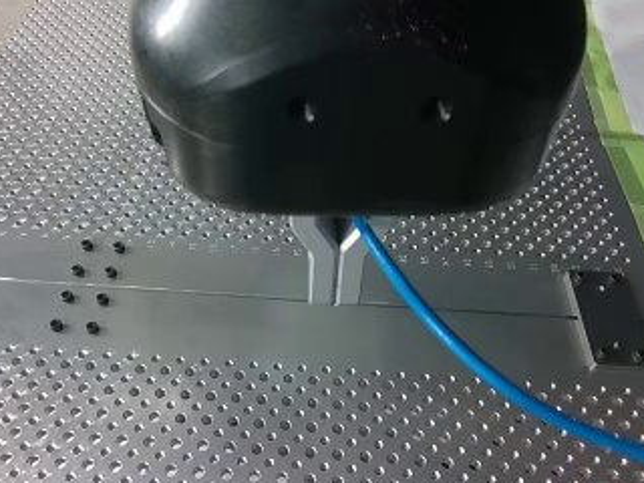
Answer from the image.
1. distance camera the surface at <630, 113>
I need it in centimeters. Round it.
That's 76cm.
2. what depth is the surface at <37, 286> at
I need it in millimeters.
Maybe 532mm.
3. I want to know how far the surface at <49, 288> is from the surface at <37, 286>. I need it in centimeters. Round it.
1cm or so.
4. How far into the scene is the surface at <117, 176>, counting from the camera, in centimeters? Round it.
The depth is 63cm.
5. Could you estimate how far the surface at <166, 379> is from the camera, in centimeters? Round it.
Looks like 48cm.
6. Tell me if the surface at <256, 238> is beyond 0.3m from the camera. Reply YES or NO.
YES
